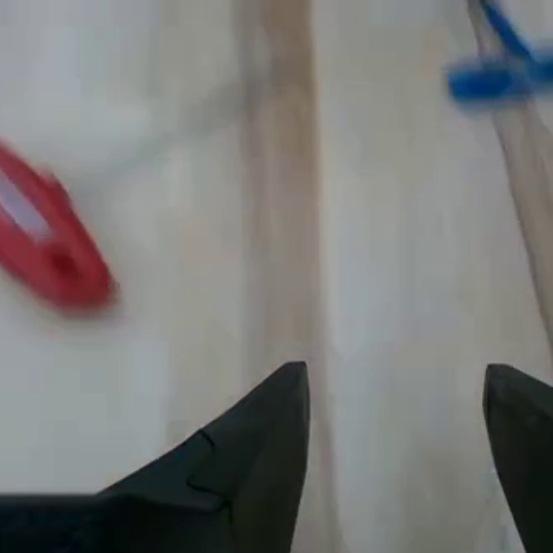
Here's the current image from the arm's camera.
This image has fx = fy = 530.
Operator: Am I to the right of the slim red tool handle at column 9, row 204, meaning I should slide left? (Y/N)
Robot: Y
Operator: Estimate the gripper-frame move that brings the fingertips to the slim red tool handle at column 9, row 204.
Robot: left: 10.4 cm, up: 2.9 cm, forward: 4.7 cm
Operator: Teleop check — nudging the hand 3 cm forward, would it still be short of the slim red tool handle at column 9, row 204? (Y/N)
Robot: Y
